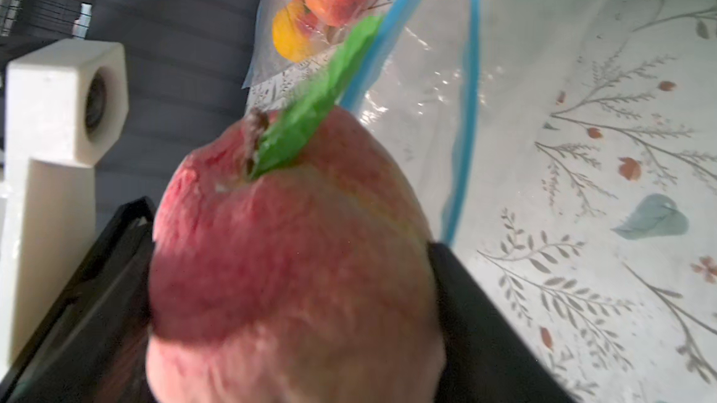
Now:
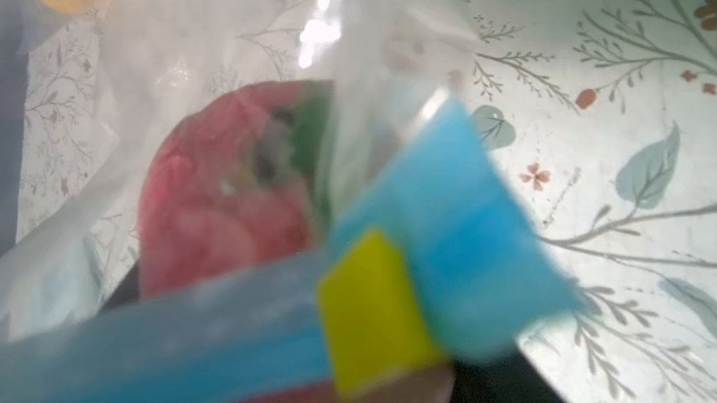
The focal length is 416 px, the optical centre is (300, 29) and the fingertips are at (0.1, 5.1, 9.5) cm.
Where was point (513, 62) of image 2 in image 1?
[690, 159]
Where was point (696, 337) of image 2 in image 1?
out of view
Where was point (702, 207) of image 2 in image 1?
out of view
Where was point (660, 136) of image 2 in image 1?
out of view
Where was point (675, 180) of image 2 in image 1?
out of view
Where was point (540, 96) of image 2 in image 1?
out of view
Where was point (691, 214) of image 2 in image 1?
out of view
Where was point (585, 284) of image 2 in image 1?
out of view
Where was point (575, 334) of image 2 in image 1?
out of view
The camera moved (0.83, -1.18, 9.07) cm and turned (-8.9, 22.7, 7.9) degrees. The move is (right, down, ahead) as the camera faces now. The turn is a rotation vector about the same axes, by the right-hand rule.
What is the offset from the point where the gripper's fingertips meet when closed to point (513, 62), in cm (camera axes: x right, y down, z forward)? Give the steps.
Match in image 1: (690, 159)
Lens distortion: small
Corrected for the turn = (690, 159) rotated by (8.9, -22.7, -7.9) degrees = (457, 38)
Shift in x = 457 - 513 = -56 px
Pixels from centre = 457 - 300 = 157 px
Depth = (focal length × move right - pixels from centre × move ahead) / shift = (416 × 0.83 - 157 × 9.07) / (-56) = (345.28 - 1423.99) / (-56) = -1078.71 / (-56) = 19.3 cm
Right of the camera = (x - centre x) × depth / focal length = (513 - 300) × 19.3 / 416 = 9.9 cm
Down from the camera = (y - centre y) × depth / focal length = (62 - 29) × 19.3 / 416 = 1.5 cm
From the fingertips = (right, down, depth) - fingertips = (9.9, 1.5, 19.3) - (0.1, 5.1, 9.5) = (9.8, -3.6, 9.8) cm
If I closed now, would that point be between the fingertips? no
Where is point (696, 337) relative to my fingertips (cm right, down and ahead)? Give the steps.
Match in image 1: out of view, so can't triangulate
Estimated depth ≈ 14.6 cm
Right of the camera ≈ 14.0 cm
Down from the camera ≈ 10.2 cm
From the fingertips = (right, down, depth) - fingertips = (14.0, 10.2, 14.6) - (0.1, 5.1, 9.5) = (13.9, 5.1, 5.1) cm
If I closed now, would that point be between the fingertips? no
